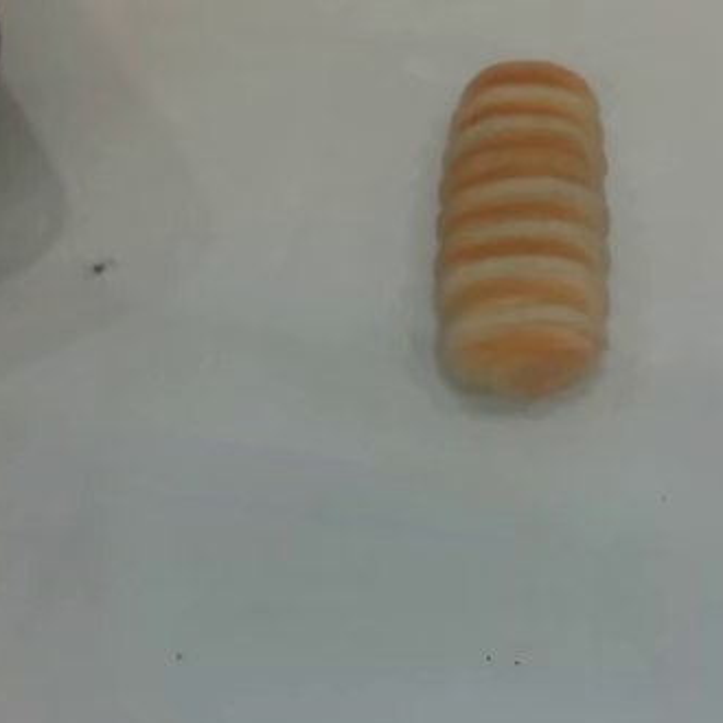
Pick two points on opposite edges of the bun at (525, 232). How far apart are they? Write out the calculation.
True span ≈ 6.3 cm
Edge pixels: (437, 232), (607, 232)
Apparent span = 607 - 437 = 170 px
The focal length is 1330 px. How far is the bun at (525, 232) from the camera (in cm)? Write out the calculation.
Distance from the camera = focal length × true span / apparent span = 1330 × 6.3 / 170 = 49.3 cm
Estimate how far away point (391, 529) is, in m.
0.478
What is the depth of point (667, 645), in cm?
45.5
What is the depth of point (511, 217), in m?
0.481
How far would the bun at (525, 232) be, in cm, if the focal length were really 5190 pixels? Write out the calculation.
Distance from the camera = focal length × true span / apparent span = 5190 × 6.3 / 170 = 192.3 cm
